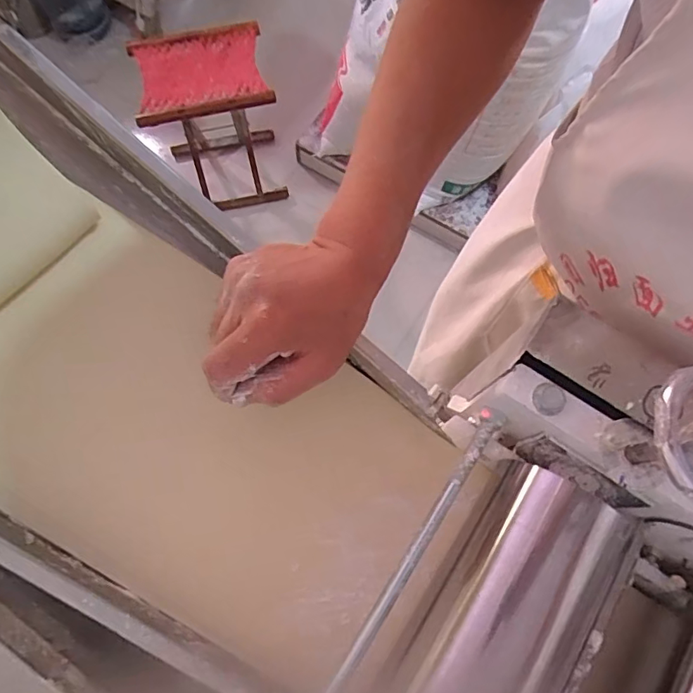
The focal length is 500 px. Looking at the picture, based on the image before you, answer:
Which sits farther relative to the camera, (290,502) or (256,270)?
(290,502)

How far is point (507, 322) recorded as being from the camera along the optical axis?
0.543 metres

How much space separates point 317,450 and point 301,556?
0.266 feet

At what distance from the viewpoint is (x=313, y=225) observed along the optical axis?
70.62 inches

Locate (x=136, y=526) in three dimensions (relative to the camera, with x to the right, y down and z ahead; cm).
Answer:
(-15.4, 13.2, 36.6)

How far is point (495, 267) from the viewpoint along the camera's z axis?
55.6 cm

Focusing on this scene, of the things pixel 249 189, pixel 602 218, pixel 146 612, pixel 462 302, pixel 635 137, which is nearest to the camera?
pixel 635 137

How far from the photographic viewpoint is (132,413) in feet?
1.291

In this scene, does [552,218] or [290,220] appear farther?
[290,220]

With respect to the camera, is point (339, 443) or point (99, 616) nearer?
point (99, 616)

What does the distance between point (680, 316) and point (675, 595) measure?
0.235 meters

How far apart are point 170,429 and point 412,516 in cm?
20.4

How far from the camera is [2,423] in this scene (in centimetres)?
36.0

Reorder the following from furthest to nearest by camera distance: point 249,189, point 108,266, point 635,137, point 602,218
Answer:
point 249,189 → point 108,266 → point 602,218 → point 635,137

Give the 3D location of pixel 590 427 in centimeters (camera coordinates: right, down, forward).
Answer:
(15.5, 5.2, 31.9)

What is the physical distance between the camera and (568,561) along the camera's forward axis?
1.029 ft

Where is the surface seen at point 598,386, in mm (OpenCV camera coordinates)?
(161, 25, 320)

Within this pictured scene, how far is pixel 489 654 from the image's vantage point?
30.4 cm

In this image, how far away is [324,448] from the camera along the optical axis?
1.334 ft

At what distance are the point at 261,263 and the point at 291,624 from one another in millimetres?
266

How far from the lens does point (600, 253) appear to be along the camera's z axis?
1.109ft

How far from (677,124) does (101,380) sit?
1.309ft

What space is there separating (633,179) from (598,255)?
0.307ft
